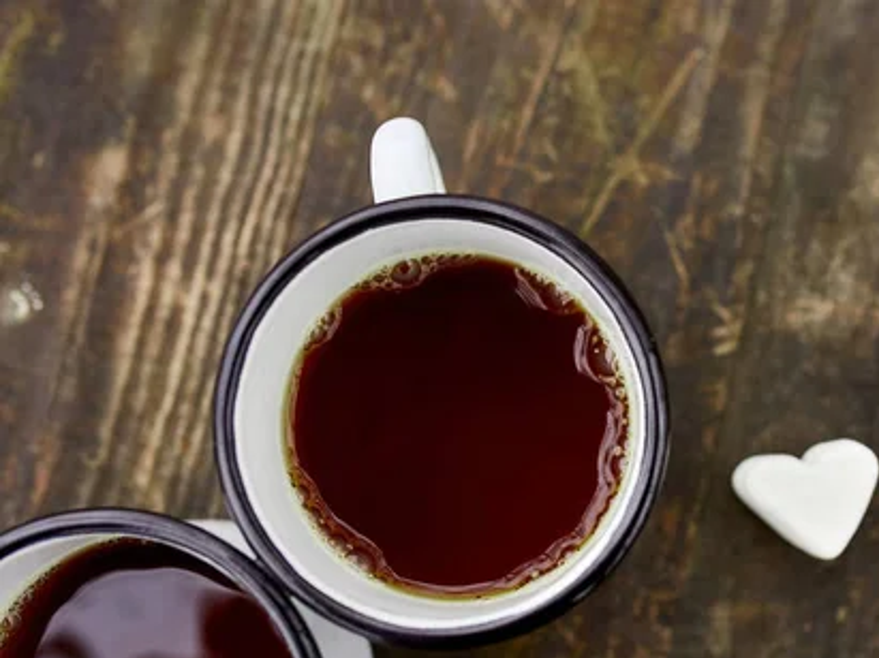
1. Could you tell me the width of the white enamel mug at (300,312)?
85mm
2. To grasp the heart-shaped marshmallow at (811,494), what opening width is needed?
30mm
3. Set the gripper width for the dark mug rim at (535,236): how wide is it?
85mm
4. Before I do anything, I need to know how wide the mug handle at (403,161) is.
13mm
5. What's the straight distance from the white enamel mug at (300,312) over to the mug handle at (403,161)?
36mm
